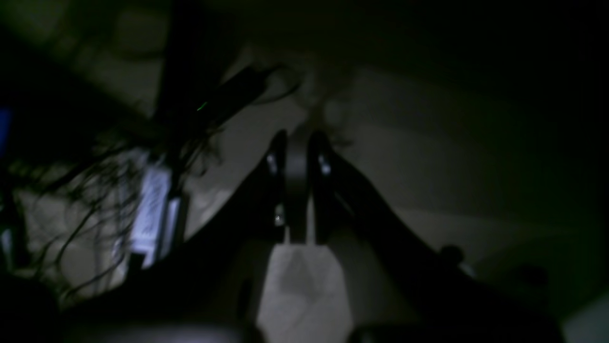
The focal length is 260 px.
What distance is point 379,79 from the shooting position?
254 mm

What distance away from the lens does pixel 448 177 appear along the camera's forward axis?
0.836 ft

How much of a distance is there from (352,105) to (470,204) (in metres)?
0.152

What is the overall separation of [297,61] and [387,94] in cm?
9.5

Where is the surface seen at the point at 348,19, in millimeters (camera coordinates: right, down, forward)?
(43, -151, 258)

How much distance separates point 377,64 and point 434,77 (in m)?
0.058

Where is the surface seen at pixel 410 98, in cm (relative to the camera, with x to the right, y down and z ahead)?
(10.3, -7.1, 25.4)

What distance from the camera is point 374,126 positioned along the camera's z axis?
252mm

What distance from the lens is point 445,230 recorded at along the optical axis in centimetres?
25.5

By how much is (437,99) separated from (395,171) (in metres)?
0.083

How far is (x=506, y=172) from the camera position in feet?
0.851

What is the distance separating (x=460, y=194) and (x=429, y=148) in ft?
0.180

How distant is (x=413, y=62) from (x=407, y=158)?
0.095 metres

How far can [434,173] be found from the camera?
254 millimetres

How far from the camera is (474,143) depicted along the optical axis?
257 mm

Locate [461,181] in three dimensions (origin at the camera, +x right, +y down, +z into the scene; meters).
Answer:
(0.154, 0.010, 0.256)

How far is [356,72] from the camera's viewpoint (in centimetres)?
25.5

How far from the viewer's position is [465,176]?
0.256m
